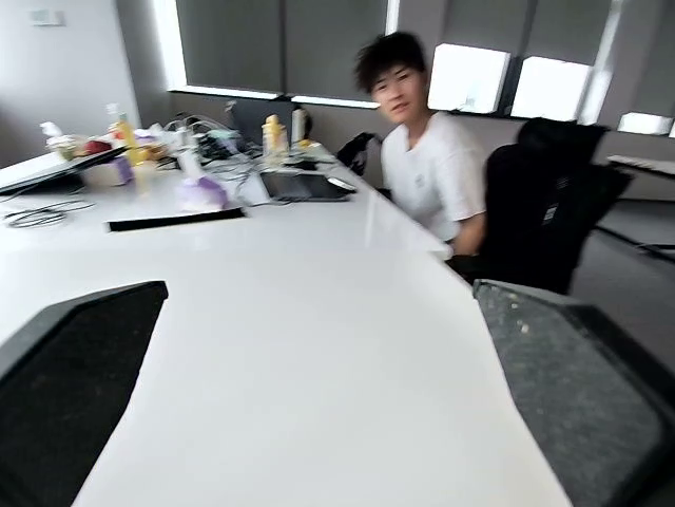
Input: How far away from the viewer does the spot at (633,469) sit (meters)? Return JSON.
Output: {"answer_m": 0.046}
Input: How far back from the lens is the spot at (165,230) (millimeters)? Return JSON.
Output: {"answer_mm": 603}
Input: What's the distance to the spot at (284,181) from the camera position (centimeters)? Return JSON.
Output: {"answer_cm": 88.5}
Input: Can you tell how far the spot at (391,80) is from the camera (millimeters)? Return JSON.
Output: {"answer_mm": 845}
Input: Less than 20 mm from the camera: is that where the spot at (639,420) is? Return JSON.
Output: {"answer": false}
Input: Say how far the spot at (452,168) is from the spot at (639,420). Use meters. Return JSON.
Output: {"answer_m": 0.884}
